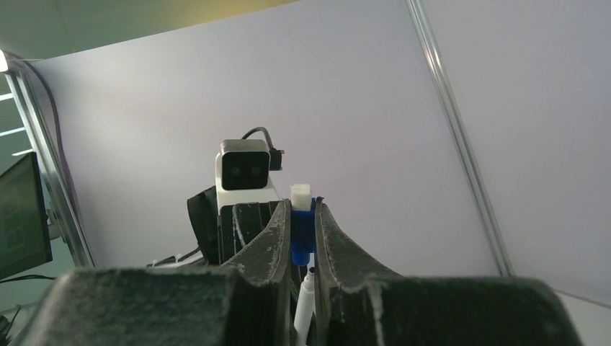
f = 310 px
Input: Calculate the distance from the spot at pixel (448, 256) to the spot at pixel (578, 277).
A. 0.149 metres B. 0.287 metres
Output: B
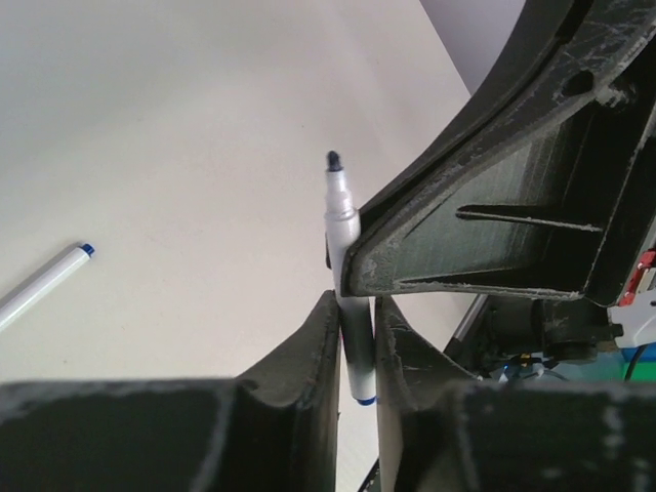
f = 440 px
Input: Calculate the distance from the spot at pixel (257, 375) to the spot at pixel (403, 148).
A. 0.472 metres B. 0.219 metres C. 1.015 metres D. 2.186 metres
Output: A
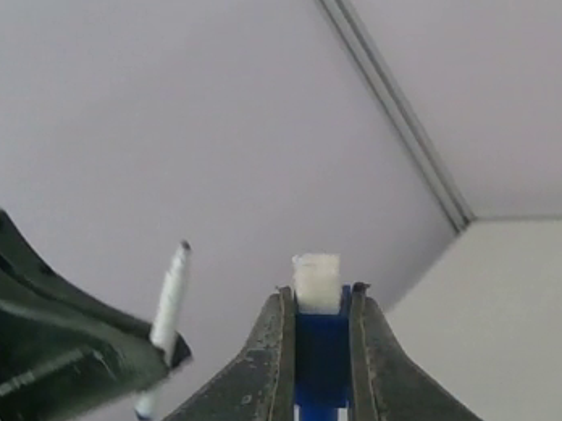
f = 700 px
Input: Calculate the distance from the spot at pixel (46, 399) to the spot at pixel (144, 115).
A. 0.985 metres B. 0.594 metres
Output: B
